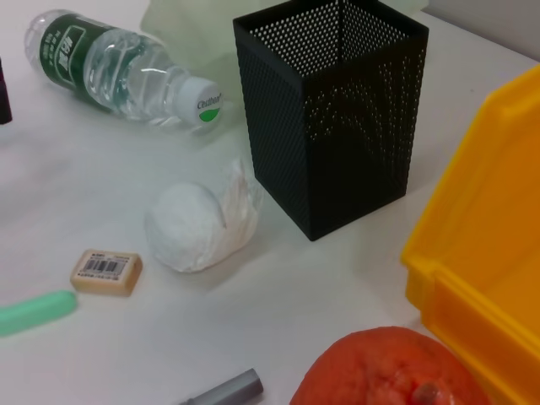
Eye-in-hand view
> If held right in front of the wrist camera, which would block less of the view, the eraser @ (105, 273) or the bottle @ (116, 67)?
the eraser
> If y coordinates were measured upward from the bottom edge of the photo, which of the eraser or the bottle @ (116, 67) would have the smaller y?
the eraser
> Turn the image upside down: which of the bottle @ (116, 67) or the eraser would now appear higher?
the eraser
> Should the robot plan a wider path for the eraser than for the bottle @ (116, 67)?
no
